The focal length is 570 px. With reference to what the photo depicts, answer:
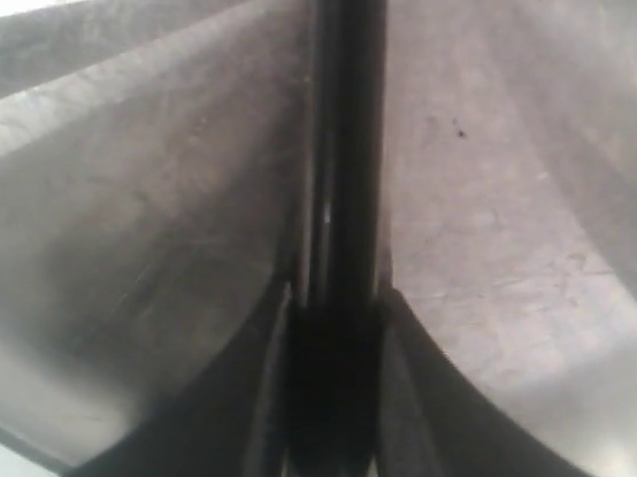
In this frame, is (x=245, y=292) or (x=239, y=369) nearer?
(x=239, y=369)

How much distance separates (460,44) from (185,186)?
2.43 inches

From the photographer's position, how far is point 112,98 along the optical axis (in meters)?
0.110

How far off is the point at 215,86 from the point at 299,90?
0.64 inches

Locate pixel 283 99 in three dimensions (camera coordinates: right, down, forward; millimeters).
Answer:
(-7, -28, 111)

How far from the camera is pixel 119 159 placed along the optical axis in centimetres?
11.3

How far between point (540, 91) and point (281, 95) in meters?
0.053

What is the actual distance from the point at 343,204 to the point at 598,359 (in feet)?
0.226

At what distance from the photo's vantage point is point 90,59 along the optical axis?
0.354 feet

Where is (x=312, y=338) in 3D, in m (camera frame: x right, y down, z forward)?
(-0.001, 0.020, 0.112)

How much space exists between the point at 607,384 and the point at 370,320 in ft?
0.196

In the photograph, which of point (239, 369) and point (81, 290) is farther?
point (81, 290)

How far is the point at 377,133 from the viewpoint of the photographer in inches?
4.36

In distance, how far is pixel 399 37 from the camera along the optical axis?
0.358 feet

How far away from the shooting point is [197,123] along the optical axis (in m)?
0.112

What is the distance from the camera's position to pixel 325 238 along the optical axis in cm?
11.1

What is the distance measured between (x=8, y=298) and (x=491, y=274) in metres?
0.100

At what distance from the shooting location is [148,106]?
11.0 centimetres

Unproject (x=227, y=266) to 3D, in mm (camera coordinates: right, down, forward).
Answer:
(-19, 6, 120)

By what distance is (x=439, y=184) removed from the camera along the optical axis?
0.382 feet
